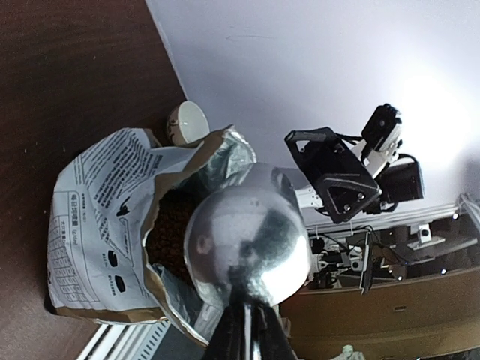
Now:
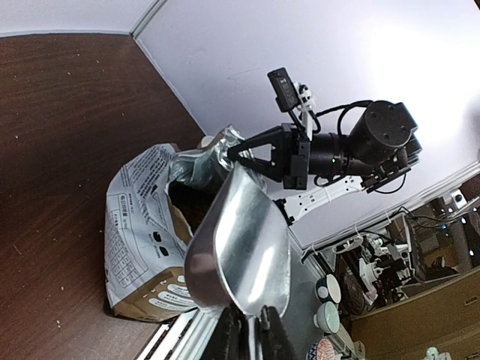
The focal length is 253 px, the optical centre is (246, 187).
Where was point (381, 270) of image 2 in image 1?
[326, 264]
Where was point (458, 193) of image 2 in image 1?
[426, 228]
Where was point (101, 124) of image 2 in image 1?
[65, 68]
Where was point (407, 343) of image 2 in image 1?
[331, 331]
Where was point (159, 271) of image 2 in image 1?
[113, 309]
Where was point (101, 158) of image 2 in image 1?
[57, 115]
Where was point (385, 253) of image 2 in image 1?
[335, 249]
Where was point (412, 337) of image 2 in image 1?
[337, 326]
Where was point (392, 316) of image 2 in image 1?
[322, 300]
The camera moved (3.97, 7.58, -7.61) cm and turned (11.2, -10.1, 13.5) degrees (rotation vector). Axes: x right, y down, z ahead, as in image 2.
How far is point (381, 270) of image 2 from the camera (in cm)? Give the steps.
Match in image 1: (326, 264)
Lens distortion: too large to triangulate
Depth by eye ≈ 121.4 cm
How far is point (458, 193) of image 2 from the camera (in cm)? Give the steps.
Match in image 1: (426, 228)
Lens distortion: too large to triangulate
Depth by eye ≈ 59.8 cm
